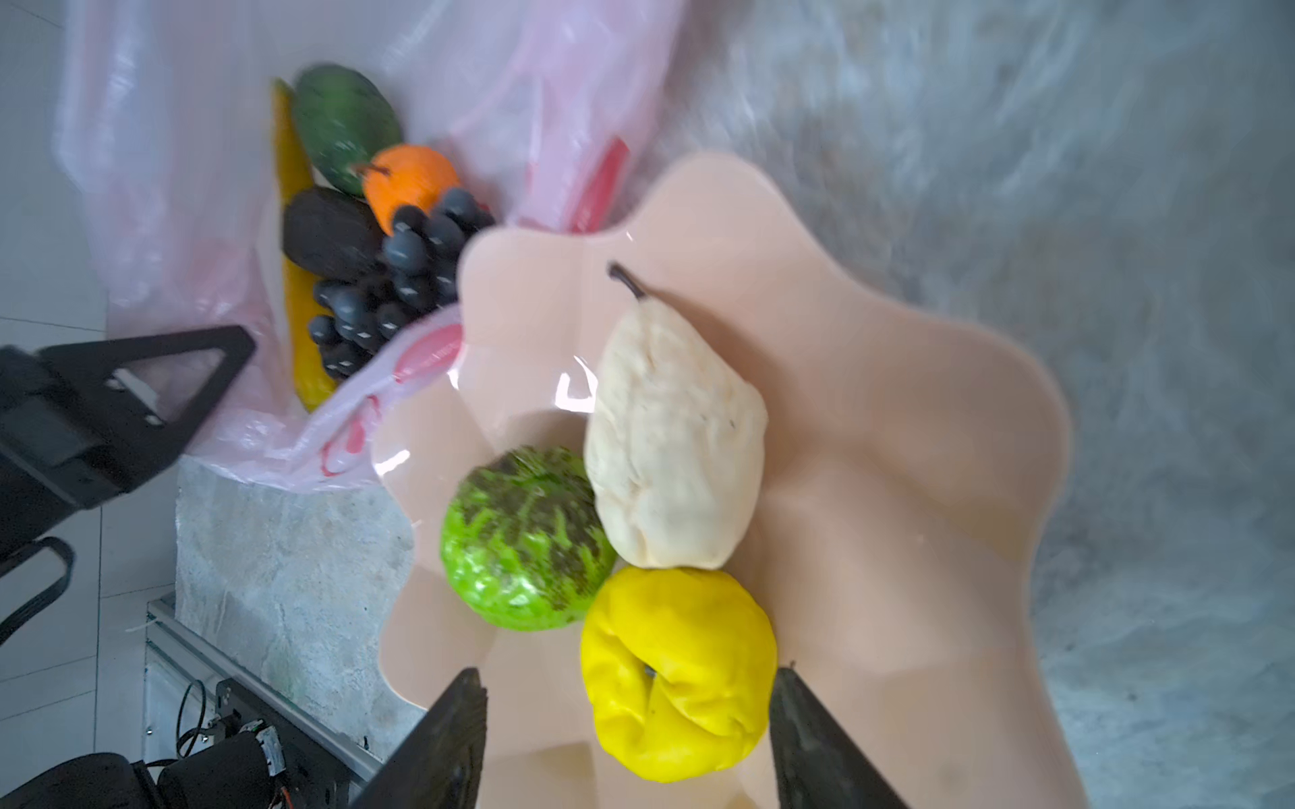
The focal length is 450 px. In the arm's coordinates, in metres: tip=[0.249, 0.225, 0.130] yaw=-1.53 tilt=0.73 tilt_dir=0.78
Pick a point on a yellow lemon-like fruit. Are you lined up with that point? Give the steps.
Yellow lemon-like fruit: at (680, 673)
Spot straight below the gripper: (717, 608)
Error right in the image: about -0.009 m
Error up in the image: about -0.017 m
Image right, in the arm's axes = (cos(yaw), sin(yaw)) = (cos(-1.53), sin(-1.53)) = (0.041, -0.999)
Image up, in the arm's axes = (-sin(yaw), cos(yaw)) = (0.999, 0.041)
Move = error right * image right + error up * image up = -0.009 * (0.041, -0.999) + (-0.017) * (0.999, 0.041) = (-0.017, 0.008) m
Target = tip + move = (0.249, 0.225) + (-0.017, 0.008) = (0.232, 0.233) m
Length of the move = sqrt((-0.017)^2 + 0.008^2) = 0.019 m
Lined up (within 0.02 m)? 0.019 < 0.02, so yes
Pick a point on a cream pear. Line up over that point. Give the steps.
Cream pear: at (673, 456)
Spot straight below the gripper: (717, 608)
Error right in the image: about -0.009 m
Error up in the image: about 0.046 m
Image right, in the arm's axes = (cos(yaw), sin(yaw)) = (cos(-1.53), sin(-1.53)) = (0.041, -0.999)
Image up, in the arm's axes = (-sin(yaw), cos(yaw)) = (0.999, 0.041)
Move = error right * image right + error up * image up = -0.009 * (0.041, -0.999) + 0.046 * (0.999, 0.041) = (0.046, 0.011) m
Target = tip + move = (0.249, 0.225) + (0.046, 0.011) = (0.295, 0.236) m
Length of the move = sqrt(0.046^2 + 0.011^2) = 0.047 m
Already lined up (within 0.02 m)? 0.047 >= 0.02, so no
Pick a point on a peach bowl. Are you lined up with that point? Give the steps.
Peach bowl: at (911, 420)
Spot straight below the gripper: (717, 608)
Error right in the image: about 0.055 m
Error up in the image: about 0.056 m
Image right, in the arm's axes = (cos(yaw), sin(yaw)) = (cos(-1.53), sin(-1.53)) = (0.041, -0.999)
Image up, in the arm's axes = (-sin(yaw), cos(yaw)) = (0.999, 0.041)
Move = error right * image right + error up * image up = 0.055 * (0.041, -0.999) + 0.056 * (0.999, 0.041) = (0.058, -0.053) m
Target = tip + move = (0.249, 0.225) + (0.058, -0.053) = (0.307, 0.172) m
Length of the move = sqrt(0.058^2 + (-0.053)^2) = 0.079 m
Lined up (within 0.02 m)? 0.079 >= 0.02, so no
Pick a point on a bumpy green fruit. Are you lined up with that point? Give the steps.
Bumpy green fruit: at (525, 540)
Spot straight below the gripper: (717, 608)
Error right in the image: about -0.065 m
Error up in the image: about 0.018 m
Image right, in the arm's axes = (cos(yaw), sin(yaw)) = (cos(-1.53), sin(-1.53)) = (0.041, -0.999)
Image up, in the arm's axes = (-sin(yaw), cos(yaw)) = (0.999, 0.041)
Move = error right * image right + error up * image up = -0.065 * (0.041, -0.999) + 0.018 * (0.999, 0.041) = (0.015, 0.066) m
Target = tip + move = (0.249, 0.225) + (0.015, 0.066) = (0.264, 0.291) m
Length of the move = sqrt(0.015^2 + 0.066^2) = 0.068 m
Lined up (within 0.02 m)? 0.068 >= 0.02, so no
